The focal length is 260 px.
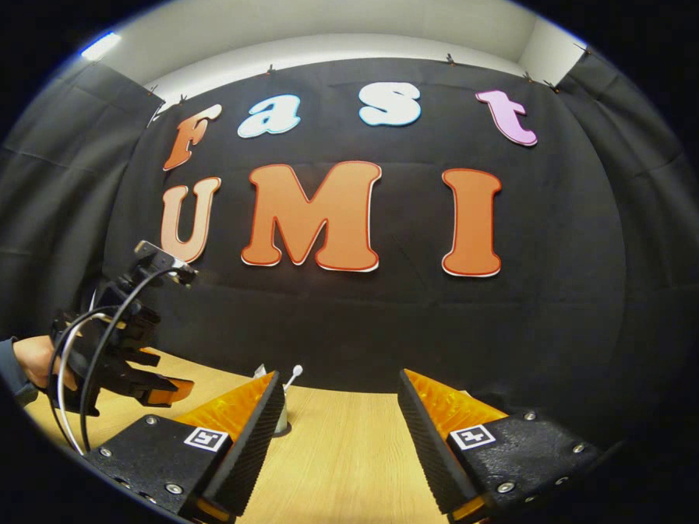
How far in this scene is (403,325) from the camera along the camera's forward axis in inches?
22.40

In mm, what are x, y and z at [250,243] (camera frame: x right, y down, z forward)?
(-265, -58, 629)

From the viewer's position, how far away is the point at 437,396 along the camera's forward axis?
0.349ft

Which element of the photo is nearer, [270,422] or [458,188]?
[270,422]

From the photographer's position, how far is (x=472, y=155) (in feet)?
1.802

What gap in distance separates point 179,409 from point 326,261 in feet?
1.793

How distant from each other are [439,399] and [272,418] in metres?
0.090

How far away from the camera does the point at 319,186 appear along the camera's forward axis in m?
0.605

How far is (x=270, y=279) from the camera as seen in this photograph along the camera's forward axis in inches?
24.35

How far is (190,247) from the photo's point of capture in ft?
2.187

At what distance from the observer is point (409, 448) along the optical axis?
0.315 metres

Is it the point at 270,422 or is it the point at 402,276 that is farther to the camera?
the point at 402,276

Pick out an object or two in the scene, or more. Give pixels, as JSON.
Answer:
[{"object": "cup", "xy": [283, 420]}]

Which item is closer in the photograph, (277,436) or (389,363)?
(277,436)

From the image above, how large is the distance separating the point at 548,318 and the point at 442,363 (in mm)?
334

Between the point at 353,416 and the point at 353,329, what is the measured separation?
24.1cm

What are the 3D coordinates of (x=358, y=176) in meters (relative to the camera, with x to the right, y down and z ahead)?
(0.023, -0.244, 0.592)

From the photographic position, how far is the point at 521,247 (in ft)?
1.708
